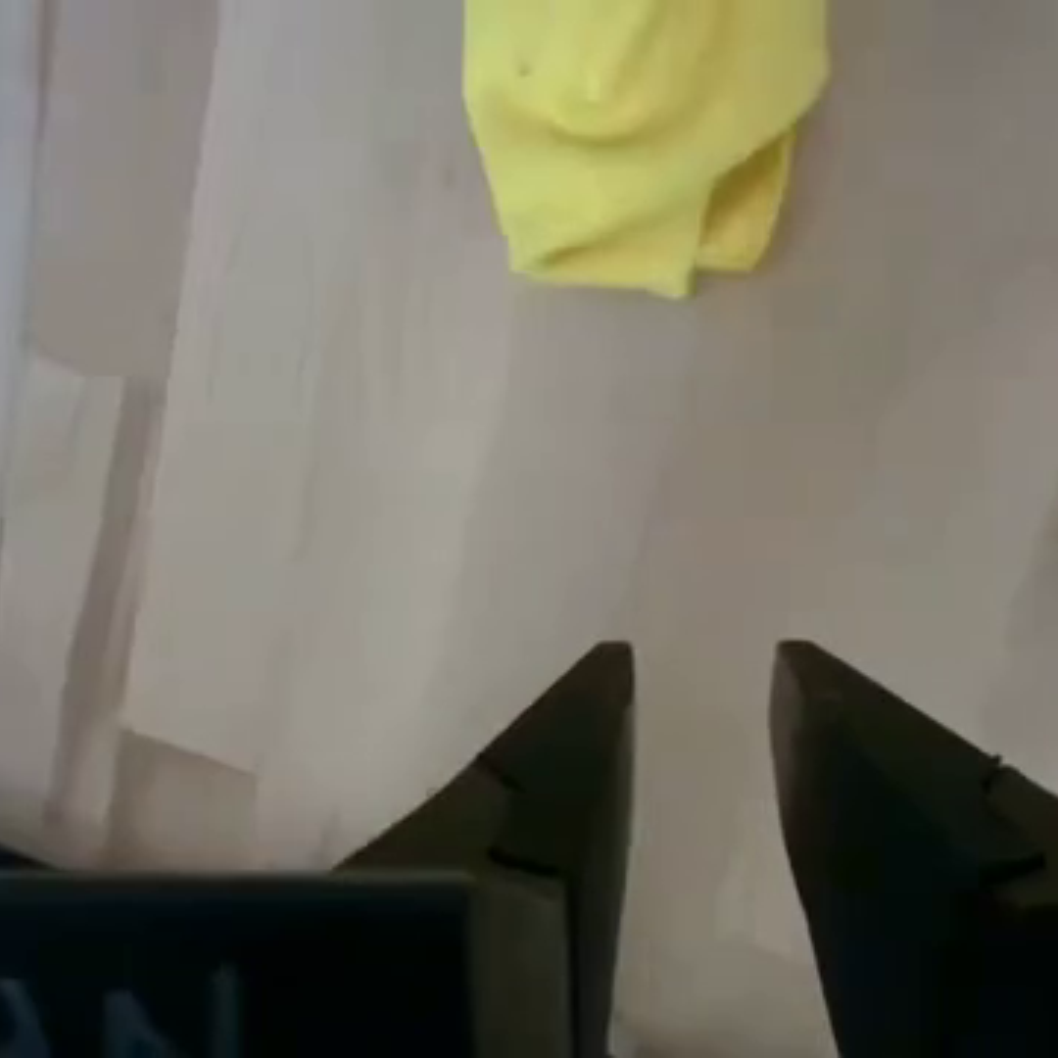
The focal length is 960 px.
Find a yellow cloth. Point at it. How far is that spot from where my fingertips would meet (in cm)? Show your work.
Where the fingertips would meet: pixel (698, 705), depth ≈ 11.0 cm
Yellow cloth: pixel (639, 98), depth ≈ 20.9 cm
Forward = object depth − fingertip depth = 20.9 − 11.0 = 9.9 cm
Right of the fingertips ≈ -0.4 cm
Down from the fingertips ≈ -11.6 cm
Distance = √(forward² + right² + down²) = √(9.9² + (-0.4)² + (-11.6)²) = 15.3 cm
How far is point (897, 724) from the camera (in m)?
0.083
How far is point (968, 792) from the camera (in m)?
0.070
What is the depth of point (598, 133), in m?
0.213
